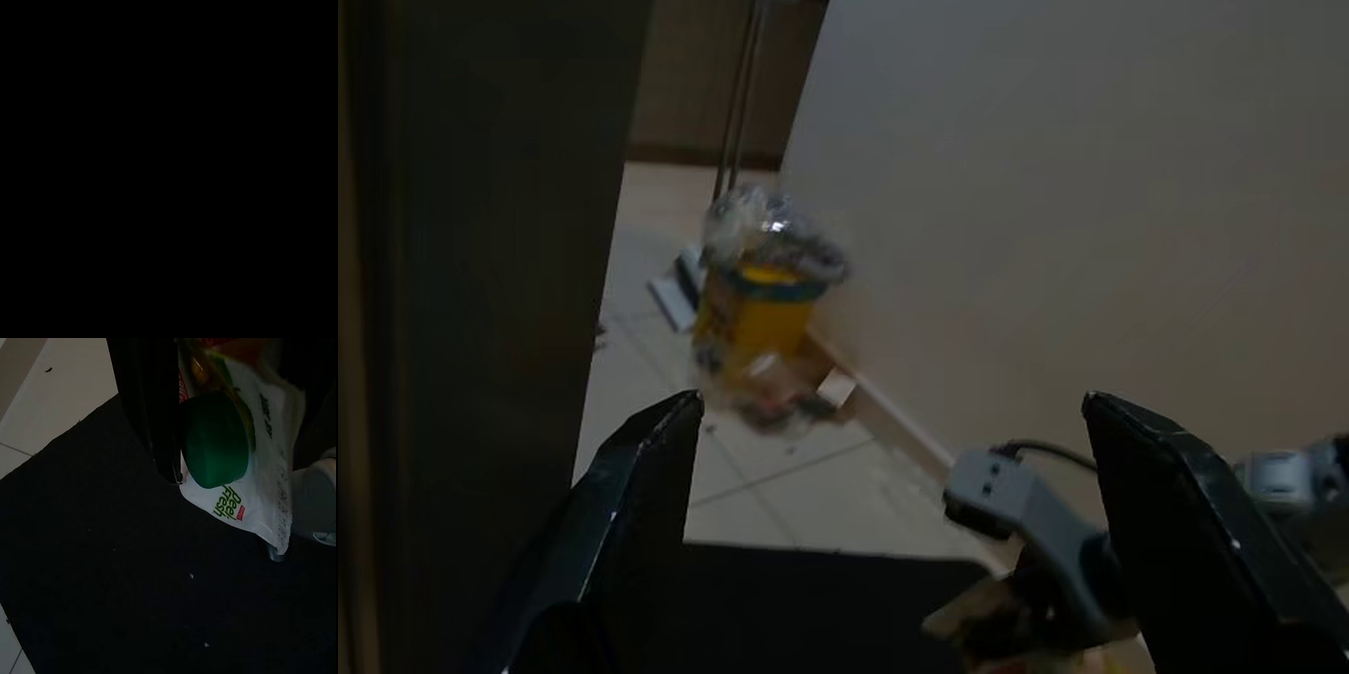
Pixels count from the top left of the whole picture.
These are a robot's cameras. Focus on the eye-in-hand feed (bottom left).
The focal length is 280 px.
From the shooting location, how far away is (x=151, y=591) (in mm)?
566

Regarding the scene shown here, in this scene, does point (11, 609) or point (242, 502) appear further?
point (11, 609)

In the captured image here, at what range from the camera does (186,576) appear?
55.6 cm

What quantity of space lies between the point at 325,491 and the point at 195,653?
39.1 centimetres

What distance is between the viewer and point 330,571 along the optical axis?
0.50 m

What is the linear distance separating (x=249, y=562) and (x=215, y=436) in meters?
0.50

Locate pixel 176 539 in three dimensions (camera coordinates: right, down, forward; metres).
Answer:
(0.019, 0.068, 0.579)

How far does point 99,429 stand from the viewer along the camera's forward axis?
2.305 feet

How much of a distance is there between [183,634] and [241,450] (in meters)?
0.52

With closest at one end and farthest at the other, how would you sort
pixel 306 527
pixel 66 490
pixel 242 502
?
pixel 242 502 < pixel 306 527 < pixel 66 490

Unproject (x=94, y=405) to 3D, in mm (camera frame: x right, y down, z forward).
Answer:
(-187, -259, 738)

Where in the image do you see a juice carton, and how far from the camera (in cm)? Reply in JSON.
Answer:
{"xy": [245, 442], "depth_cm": 7.8}

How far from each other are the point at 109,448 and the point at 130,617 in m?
0.39

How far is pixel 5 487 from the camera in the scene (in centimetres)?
73.5

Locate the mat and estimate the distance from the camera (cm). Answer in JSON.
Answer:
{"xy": [90, 583], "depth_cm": 60.3}

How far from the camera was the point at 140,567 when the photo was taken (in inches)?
22.98

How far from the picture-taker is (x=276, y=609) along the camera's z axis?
505 millimetres

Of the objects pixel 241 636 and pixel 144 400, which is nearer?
pixel 144 400

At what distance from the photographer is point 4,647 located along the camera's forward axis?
0.62 meters
